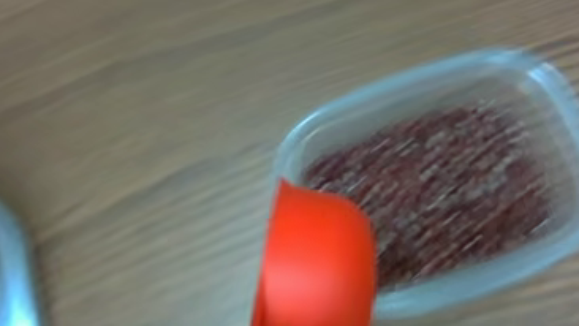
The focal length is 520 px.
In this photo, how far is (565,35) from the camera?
1.181 feet

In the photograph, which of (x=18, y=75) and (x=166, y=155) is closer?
(x=166, y=155)

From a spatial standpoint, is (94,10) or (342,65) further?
(94,10)

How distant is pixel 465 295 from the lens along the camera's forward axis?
255mm

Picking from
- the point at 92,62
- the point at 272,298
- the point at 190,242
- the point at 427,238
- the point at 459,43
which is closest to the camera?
the point at 272,298

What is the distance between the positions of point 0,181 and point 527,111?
36.0cm

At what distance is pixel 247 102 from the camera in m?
0.37

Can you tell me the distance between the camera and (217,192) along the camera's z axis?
13.84 inches

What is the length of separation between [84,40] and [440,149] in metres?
0.28

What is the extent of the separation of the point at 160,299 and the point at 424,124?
0.663 ft

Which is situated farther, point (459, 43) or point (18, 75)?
point (18, 75)

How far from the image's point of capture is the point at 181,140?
0.37m

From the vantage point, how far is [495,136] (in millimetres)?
305

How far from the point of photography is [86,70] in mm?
394

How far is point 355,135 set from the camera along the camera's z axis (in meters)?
0.31

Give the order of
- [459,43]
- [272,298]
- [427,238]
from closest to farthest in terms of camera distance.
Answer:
[272,298] < [427,238] < [459,43]

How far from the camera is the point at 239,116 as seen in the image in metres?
0.37

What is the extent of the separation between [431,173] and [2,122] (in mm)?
318

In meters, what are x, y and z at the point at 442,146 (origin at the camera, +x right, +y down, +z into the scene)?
(0.089, -0.009, 0.307)

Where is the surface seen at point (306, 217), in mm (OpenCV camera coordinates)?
(4, 14, 129)

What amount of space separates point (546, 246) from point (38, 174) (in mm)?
334

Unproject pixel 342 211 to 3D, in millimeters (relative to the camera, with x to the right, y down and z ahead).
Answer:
(14, 13, 134)

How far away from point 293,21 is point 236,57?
1.96 inches
